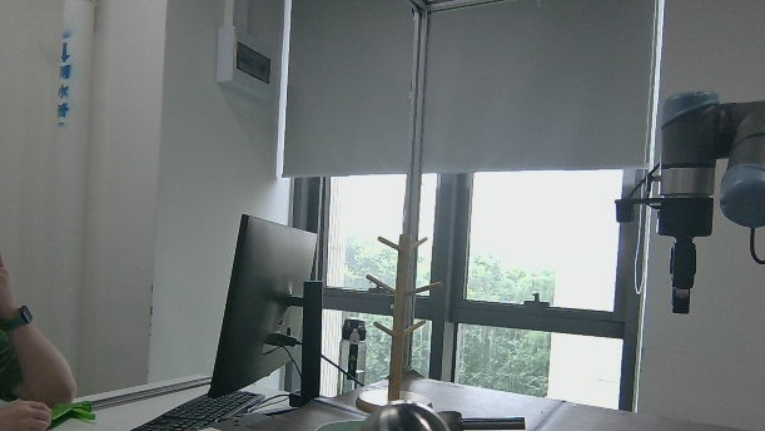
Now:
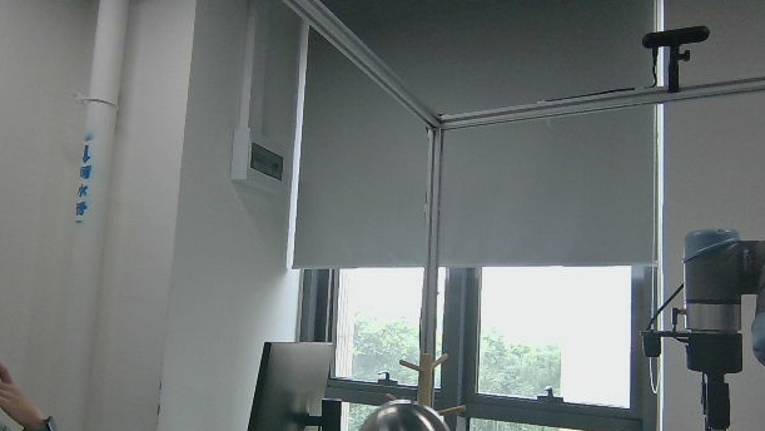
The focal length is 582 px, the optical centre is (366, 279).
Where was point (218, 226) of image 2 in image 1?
[204, 129]
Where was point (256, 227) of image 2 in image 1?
[243, 132]
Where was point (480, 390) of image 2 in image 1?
[468, 296]
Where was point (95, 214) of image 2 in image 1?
[78, 117]
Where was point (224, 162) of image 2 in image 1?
[209, 62]
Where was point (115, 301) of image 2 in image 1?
[103, 205]
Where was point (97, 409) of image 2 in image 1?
[90, 311]
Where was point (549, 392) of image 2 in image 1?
[535, 297]
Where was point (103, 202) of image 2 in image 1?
[85, 104]
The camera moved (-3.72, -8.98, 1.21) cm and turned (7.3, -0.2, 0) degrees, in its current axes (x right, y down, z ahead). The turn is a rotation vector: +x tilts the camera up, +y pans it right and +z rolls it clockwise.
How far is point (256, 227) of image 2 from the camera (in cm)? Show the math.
Same point in image 1: (243, 132)
Lens distortion: small
Corrected for the turn = (243, 132) rotated by (-7.3, 0.2, 0) degrees = (248, 209)
Parallax in y = 209 - 227 = -18 px
Pixels from centre = 209 - 279 = -70 px
Depth = (focal length × move down - pixels from centre × move ahead) / parallax = (582 × (-8.98) - (-70) × 1.21) / (-18) = (-5226.36 - (-84.7)) / (-18) = -5141.66 / (-18) = 285.6 cm
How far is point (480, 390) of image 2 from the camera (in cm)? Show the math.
Same point in image 1: (468, 296)
Lens distortion: small
Corrected for the turn = (468, 296) rotated by (-7.3, 0.2, 0) degrees = (471, 371)
Parallax in y = 371 - 390 = -19 px
Pixels from centre = 371 - 279 = 92 px
Depth = (focal length × move down - pixels from centre × move ahead) / parallax = (582 × (-8.98) - 92 × 1.21) / (-19) = (-5226.36 - 111.32) / (-19) = -5337.68 / (-19) = 280.9 cm
